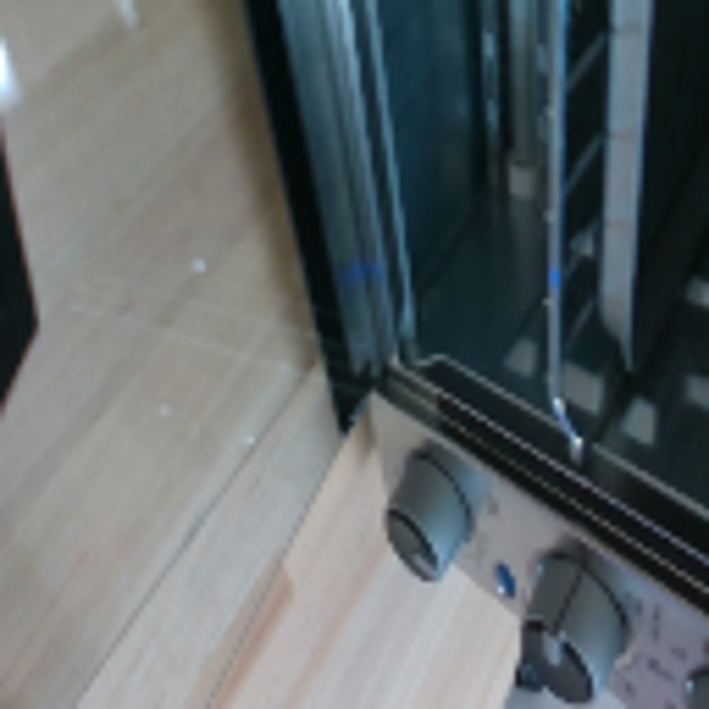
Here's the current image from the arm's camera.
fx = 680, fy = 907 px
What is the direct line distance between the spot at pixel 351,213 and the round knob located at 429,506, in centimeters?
about 9.5 cm
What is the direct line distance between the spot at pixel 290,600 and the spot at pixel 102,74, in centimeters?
about 20.0 cm
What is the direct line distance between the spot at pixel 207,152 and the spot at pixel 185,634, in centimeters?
about 13.6 cm
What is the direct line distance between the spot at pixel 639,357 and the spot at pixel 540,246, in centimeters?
about 6.3 cm
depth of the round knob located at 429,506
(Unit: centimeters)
about 27.9 cm
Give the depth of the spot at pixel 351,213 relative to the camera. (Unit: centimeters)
about 25.0 cm
